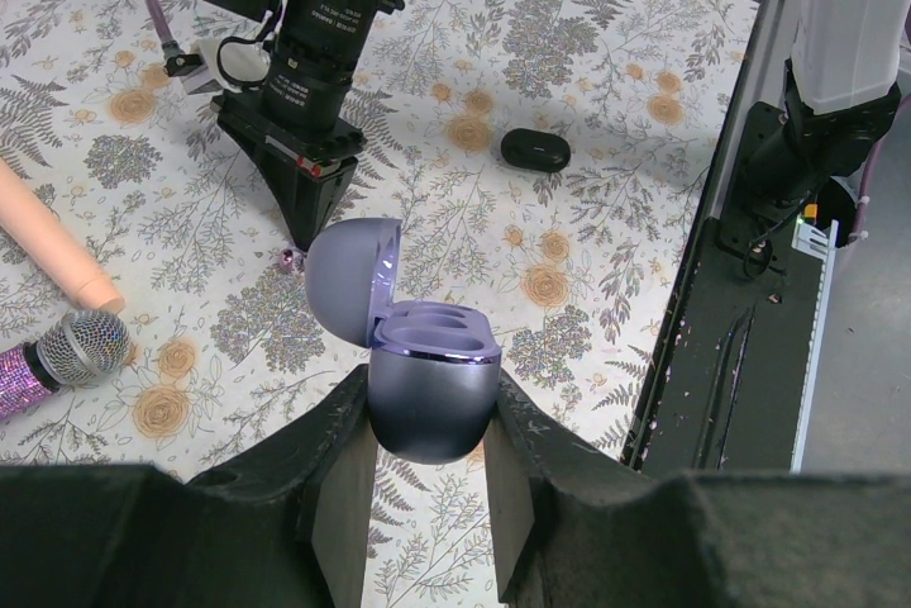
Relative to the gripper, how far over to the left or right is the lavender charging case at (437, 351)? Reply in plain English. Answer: 0.2 cm right to line up with the lavender charging case.
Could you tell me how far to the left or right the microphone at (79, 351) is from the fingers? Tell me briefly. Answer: Should be 24.2 cm left.
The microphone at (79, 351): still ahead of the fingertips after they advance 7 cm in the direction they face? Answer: yes
